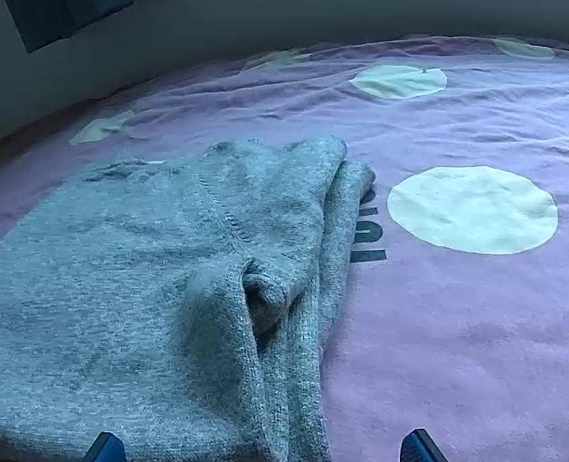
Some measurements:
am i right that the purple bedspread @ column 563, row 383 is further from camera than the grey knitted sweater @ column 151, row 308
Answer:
no
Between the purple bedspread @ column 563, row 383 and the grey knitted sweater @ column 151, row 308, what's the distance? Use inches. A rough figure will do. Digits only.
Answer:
7
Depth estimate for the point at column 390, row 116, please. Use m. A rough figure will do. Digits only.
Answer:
0.35
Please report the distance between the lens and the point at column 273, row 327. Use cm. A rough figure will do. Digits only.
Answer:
15
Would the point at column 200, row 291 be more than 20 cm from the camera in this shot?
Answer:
no
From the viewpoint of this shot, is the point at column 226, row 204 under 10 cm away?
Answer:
no
